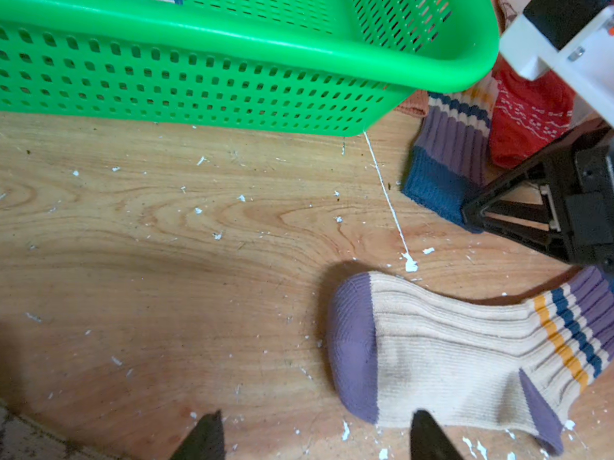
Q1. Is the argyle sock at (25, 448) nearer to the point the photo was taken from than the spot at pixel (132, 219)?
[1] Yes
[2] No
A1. [1] Yes

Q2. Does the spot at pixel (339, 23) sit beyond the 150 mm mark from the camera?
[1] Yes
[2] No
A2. [1] Yes

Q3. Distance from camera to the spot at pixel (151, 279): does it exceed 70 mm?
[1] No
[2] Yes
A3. [2] Yes

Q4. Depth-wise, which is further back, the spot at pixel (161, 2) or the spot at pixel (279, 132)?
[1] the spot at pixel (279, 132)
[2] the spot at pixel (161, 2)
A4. [1] the spot at pixel (279, 132)

